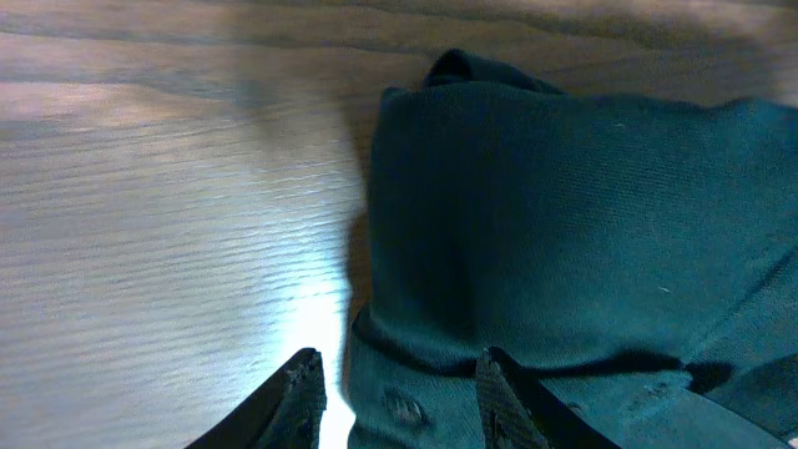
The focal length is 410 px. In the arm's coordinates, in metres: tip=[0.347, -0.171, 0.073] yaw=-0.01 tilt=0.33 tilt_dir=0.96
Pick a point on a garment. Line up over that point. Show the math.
Garment: at (582, 217)
Going straight down, the gripper lands at: (372, 294)
Gap right in the picture: about 0.063 m
Gap up in the picture: about 0.031 m
Picture right, in the arm's axes = (cos(yaw), sin(yaw)) = (cos(-0.01), sin(-0.01)) = (1.000, -0.010)
Picture up, in the arm's axes = (-sin(yaw), cos(yaw)) = (0.010, 1.000)
Move = gap right * picture right + gap up * picture up = 0.063 * (1.000, -0.010) + 0.031 * (0.010, 1.000) = (0.063, 0.030) m
Target = tip + move = (0.347, -0.171) + (0.063, 0.030) = (0.410, -0.141) m
Length of the move = sqrt(0.063^2 + 0.030^2) = 0.070 m
Already lined up (within 0.02 m)? 0.070 >= 0.02, so no
